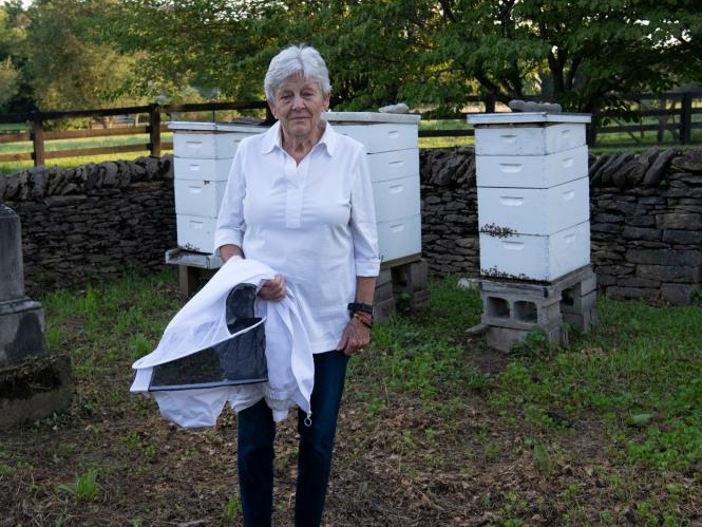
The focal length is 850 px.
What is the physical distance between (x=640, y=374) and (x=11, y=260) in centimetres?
439

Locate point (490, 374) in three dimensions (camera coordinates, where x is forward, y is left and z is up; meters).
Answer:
(6.35, -1.02, -0.82)

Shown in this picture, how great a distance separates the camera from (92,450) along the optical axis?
4968 millimetres

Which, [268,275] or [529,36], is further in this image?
[529,36]

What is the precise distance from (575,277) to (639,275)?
197 cm

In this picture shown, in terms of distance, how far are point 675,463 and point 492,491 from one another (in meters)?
1.02

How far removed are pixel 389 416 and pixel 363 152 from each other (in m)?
2.46

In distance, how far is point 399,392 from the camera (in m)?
5.90

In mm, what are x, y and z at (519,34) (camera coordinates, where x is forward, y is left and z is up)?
(11103, -2164, 2943)

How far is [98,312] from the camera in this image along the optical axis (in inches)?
325

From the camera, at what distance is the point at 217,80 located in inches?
655

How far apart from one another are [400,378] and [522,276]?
1447 millimetres

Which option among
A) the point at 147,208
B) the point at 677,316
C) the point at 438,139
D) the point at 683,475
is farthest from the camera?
the point at 438,139

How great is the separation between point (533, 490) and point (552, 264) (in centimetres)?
273

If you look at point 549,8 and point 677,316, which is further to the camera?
point 549,8

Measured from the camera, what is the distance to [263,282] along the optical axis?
3129 mm

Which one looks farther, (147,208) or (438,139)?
(438,139)

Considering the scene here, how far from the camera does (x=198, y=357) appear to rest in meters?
3.11

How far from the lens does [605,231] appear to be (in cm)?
898

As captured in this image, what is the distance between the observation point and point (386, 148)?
299 inches

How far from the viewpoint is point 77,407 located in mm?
5532

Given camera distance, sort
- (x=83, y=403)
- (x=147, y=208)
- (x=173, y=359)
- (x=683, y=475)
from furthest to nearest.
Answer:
1. (x=147, y=208)
2. (x=83, y=403)
3. (x=683, y=475)
4. (x=173, y=359)

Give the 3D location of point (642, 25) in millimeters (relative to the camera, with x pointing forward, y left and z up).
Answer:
(10185, -3400, 2778)
